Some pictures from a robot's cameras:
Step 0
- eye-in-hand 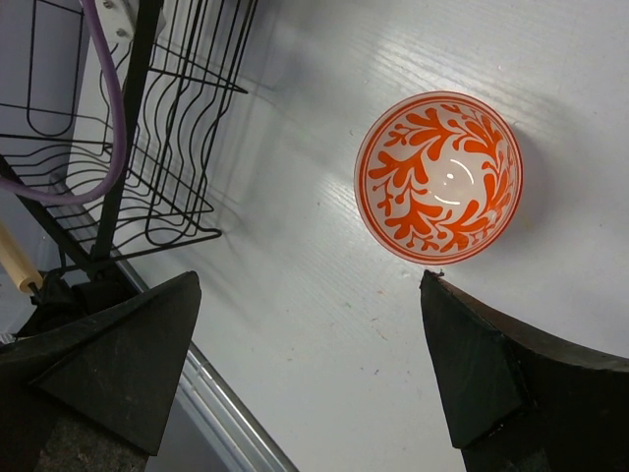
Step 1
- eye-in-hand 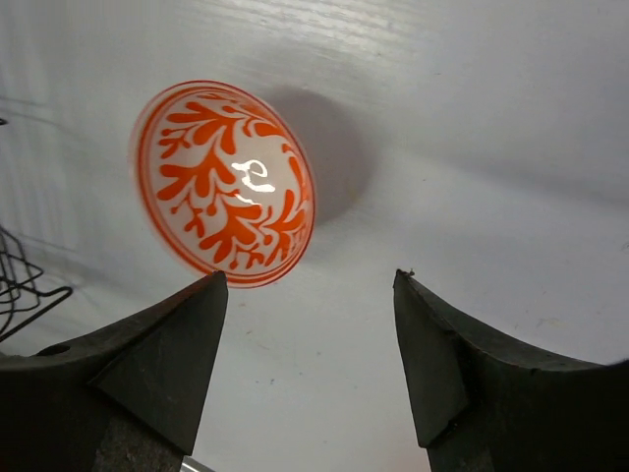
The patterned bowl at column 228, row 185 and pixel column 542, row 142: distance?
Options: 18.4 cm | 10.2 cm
18.4 cm
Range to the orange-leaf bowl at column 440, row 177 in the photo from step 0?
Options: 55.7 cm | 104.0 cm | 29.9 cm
29.9 cm
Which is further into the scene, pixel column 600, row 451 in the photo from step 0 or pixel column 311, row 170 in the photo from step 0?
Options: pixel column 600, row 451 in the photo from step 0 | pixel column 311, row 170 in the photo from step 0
pixel column 311, row 170 in the photo from step 0
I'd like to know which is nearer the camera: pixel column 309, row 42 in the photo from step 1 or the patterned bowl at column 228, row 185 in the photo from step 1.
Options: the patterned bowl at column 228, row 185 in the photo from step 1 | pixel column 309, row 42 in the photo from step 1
pixel column 309, row 42 in the photo from step 1
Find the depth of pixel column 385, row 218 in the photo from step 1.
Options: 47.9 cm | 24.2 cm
24.2 cm
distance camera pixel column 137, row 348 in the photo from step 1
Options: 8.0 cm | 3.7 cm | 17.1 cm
8.0 cm
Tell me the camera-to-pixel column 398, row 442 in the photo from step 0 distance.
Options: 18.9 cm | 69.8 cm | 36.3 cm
36.3 cm
